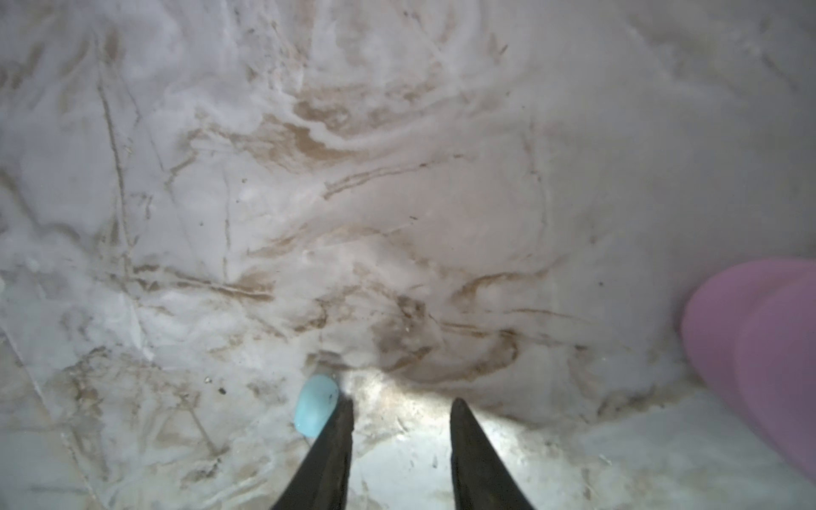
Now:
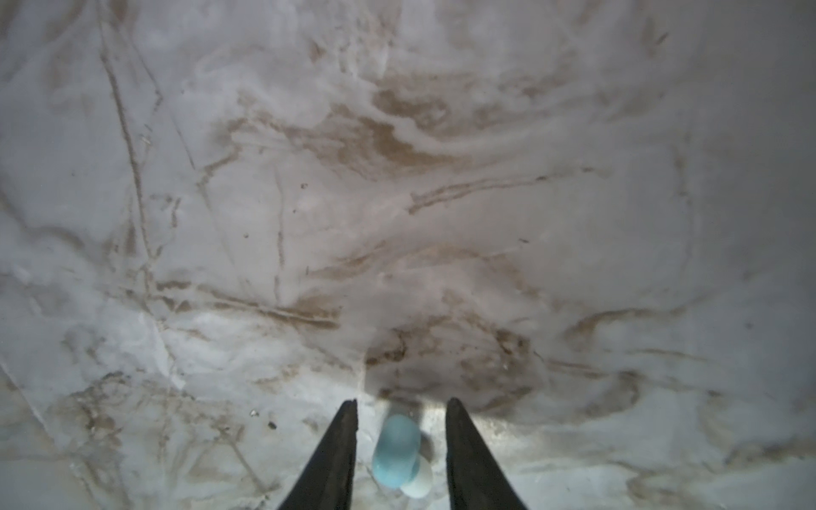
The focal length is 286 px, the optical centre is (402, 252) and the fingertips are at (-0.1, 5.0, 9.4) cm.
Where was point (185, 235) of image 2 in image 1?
[155, 225]
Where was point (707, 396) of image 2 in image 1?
[574, 350]
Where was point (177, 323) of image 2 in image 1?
[149, 301]
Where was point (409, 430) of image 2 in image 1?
[331, 390]
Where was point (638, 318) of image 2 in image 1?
[510, 281]
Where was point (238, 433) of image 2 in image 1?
[195, 399]
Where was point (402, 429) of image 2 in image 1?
[325, 389]
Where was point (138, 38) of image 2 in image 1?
[124, 72]
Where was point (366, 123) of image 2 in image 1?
[289, 127]
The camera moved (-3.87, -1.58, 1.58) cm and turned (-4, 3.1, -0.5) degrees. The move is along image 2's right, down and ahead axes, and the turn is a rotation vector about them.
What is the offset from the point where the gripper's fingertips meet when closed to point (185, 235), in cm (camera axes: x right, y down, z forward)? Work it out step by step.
Same point in image 1: (155, 225)
Lens distortion: small
Without the rotation = (155, 225) rotated by (4, -3.1, 0.5) degrees = (124, 200)
Shift in x = 124 - 185 = -61 px
Pixels from centre = 124 - 402 = -278 px
Depth = (focal length · move right - pixels from centre · move ahead) / shift = (286 · (-3.87) - (-278) · 1.58) / (-61) = (-1106.82 - (-439.24)) / (-61) = -667.58 / (-61) = 10.9 cm
Right of the camera = (x - centre x) · depth / focal length = (185 - 402) · 10.9 / 286 = -8.3 cm
Down from the camera = (y - centre y) · depth / focal length = (235 - 252) · 10.9 / 286 = -0.6 cm
From the fingertips = (right, down, depth) - fingertips = (-8.3, -0.6, 10.9) - (-0.1, 5.0, 9.4) = (-8.2, -5.6, 1.5) cm
Would closing now pinch that exact spot? no
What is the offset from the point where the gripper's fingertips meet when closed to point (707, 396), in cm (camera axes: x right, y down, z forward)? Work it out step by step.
Same point in image 1: (574, 350)
Lens distortion: small
Without the rotation = (574, 350) rotated by (4, -3.1, 0.5) degrees = (550, 327)
Shift in x = 550 - 707 = -157 px
Pixels from centre = 550 - 402 = 148 px
Depth = (focal length · move right - pixels from centre · move ahead) / shift = (286 · (-3.87) - 148 · 1.58) / (-157) = (-1106.82 - 233.84) / (-157) = -1340.66 / (-157) = 8.5 cm
Right of the camera ≈ 9.2 cm
Down from the camera ≈ 4.0 cm
From the fingertips = (right, down, depth) - fingertips = (9.2, 4.0, 8.5) - (-0.1, 5.0, 9.4) = (9.3, -1.0, -0.9) cm
Would closing now pinch that exact spot? no
